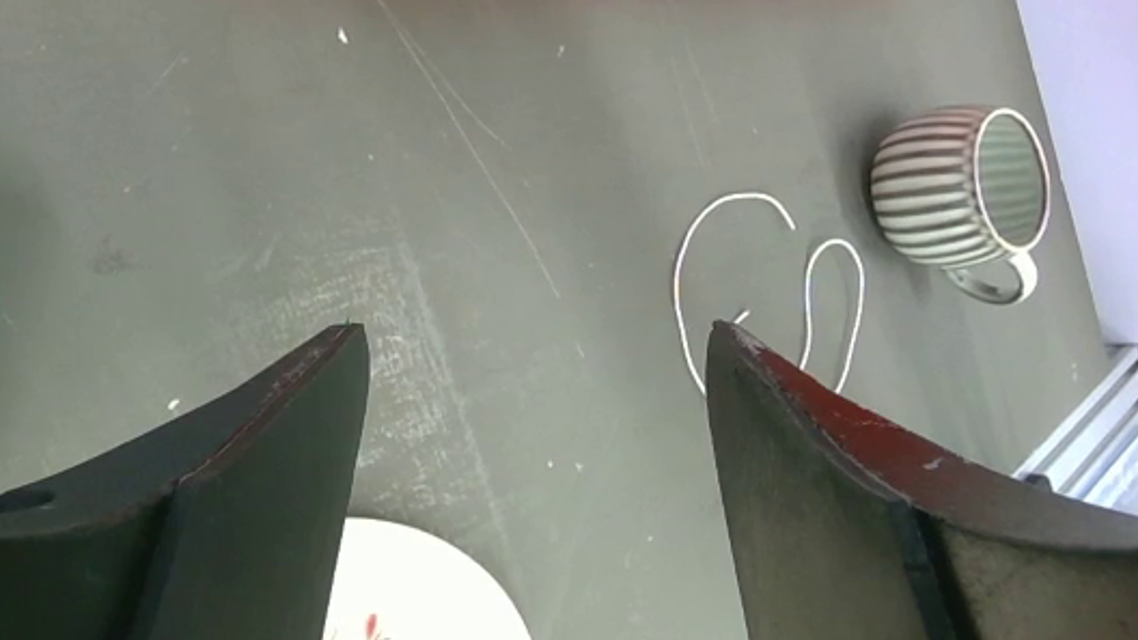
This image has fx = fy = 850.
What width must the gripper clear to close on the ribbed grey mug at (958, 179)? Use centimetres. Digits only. 11
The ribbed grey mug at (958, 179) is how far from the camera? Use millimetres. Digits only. 480
